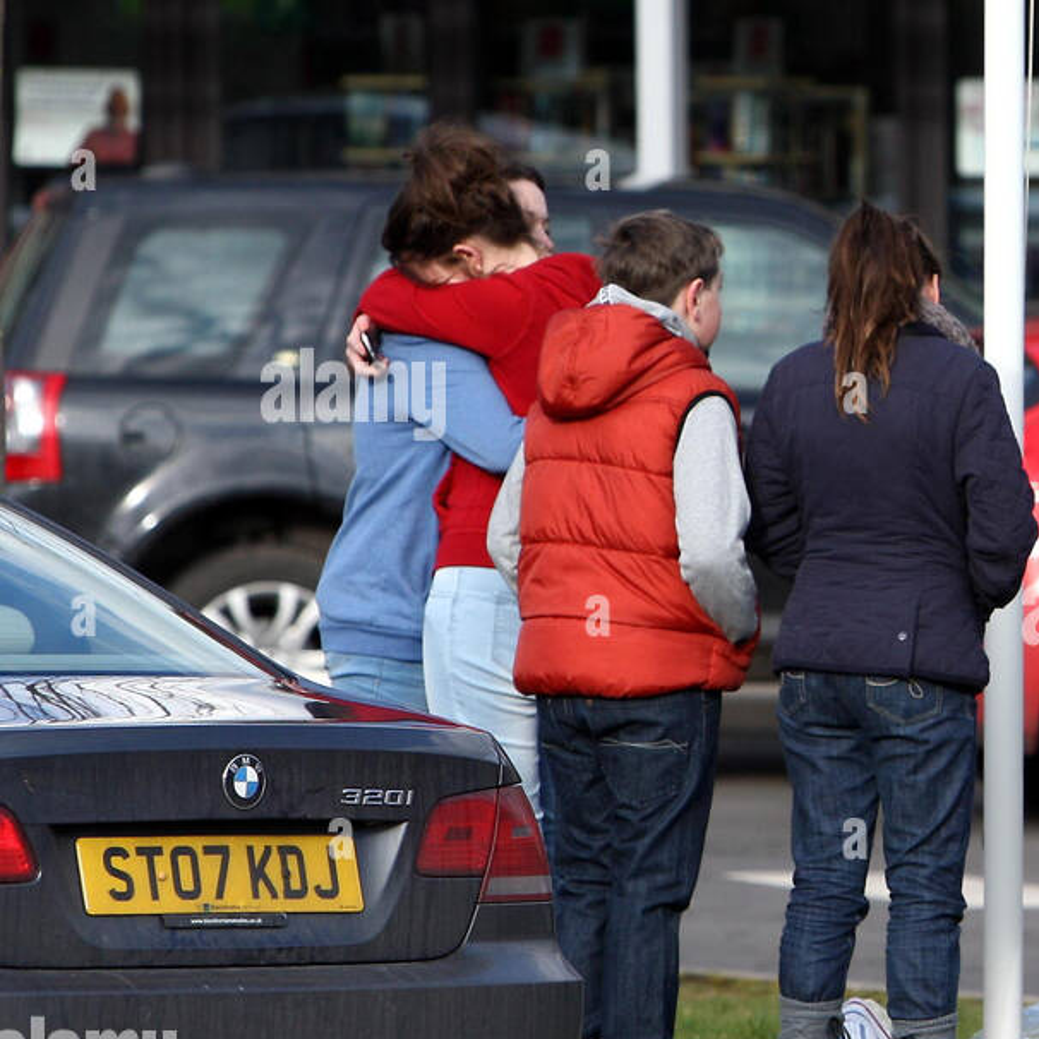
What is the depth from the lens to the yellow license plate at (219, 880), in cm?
885.2
